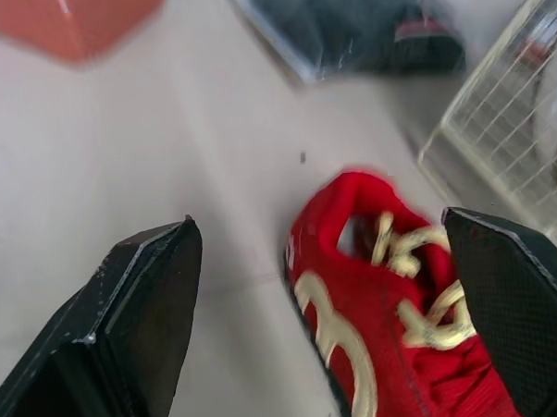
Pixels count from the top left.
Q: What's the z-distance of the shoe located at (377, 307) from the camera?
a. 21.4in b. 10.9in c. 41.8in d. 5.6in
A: d
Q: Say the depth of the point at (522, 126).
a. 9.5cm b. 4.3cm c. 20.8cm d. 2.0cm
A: c
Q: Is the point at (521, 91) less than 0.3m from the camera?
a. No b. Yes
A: b
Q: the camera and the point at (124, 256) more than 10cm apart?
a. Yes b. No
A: b
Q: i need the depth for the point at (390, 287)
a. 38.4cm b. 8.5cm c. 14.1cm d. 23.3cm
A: c
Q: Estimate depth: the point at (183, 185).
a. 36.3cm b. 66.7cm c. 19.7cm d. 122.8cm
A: c
